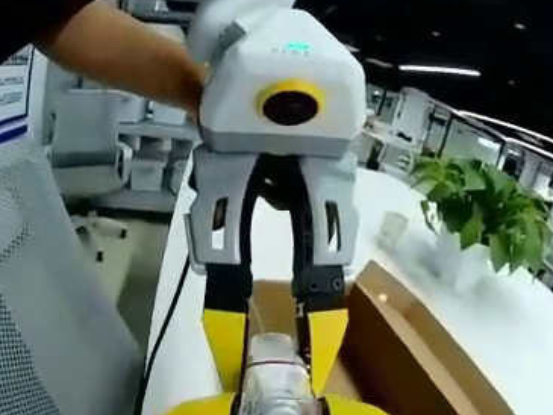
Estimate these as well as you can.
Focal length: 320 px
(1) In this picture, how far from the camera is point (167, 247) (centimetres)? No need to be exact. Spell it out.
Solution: fifty-seven centimetres
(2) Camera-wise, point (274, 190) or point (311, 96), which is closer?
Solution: point (311, 96)
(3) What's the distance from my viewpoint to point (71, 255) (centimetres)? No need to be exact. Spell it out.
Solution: twenty-four centimetres
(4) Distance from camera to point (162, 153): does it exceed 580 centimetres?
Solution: no
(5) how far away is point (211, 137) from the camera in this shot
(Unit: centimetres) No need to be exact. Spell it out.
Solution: fifteen centimetres
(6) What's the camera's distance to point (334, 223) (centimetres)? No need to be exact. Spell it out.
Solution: sixteen centimetres
